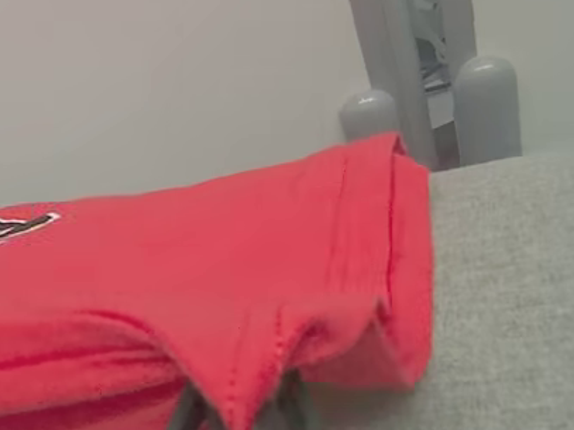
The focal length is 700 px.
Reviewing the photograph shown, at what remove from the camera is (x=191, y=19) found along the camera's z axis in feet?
1.496

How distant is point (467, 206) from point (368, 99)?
0.292 meters

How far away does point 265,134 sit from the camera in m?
0.510

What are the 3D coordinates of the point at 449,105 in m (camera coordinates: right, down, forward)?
(0.108, -0.073, 0.495)

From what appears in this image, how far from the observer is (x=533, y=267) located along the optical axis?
17.5 cm

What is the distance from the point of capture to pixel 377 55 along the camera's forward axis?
47.4 centimetres

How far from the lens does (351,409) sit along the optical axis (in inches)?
5.97

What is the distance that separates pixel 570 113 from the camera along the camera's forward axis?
0.497 metres

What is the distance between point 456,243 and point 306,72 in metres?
0.307

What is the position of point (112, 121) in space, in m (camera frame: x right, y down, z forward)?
(-0.126, -0.066, 0.505)

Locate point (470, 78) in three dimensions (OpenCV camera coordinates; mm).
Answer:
(118, -87, 478)

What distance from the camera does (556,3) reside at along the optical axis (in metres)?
0.448

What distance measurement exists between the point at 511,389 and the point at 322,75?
0.359 m

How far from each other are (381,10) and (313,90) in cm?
6.6

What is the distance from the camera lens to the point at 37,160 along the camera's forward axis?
1.735ft

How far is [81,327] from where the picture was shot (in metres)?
0.126
